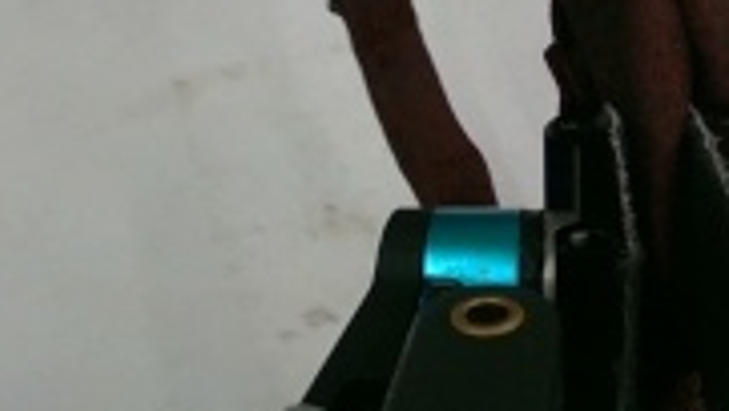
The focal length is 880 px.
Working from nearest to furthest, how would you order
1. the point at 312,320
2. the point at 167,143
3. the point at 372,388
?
the point at 372,388 < the point at 312,320 < the point at 167,143

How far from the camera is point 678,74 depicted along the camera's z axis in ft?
0.30

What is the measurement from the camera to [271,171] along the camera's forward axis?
288mm

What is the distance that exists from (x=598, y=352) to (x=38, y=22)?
11.59 inches

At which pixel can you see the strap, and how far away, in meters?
(400, 66), 0.162 meters

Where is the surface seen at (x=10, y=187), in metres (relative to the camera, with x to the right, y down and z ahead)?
(-0.105, -0.006, 0.296)

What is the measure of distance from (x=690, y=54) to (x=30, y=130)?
0.835 feet

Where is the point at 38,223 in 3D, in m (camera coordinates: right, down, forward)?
(-0.094, 0.005, 0.288)

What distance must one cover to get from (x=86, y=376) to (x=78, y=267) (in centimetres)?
3.4

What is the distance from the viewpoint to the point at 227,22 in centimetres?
32.3

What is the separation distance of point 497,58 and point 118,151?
12.6cm

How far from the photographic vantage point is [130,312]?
269 millimetres

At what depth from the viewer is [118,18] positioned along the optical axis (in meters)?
0.33

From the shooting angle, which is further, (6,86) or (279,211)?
(6,86)

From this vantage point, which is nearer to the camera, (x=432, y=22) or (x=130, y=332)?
(x=130, y=332)

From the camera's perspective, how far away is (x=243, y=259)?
10.74 inches

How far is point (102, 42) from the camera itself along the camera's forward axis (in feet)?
1.06

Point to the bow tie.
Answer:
[654,46]

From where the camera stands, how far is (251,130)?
0.976 feet
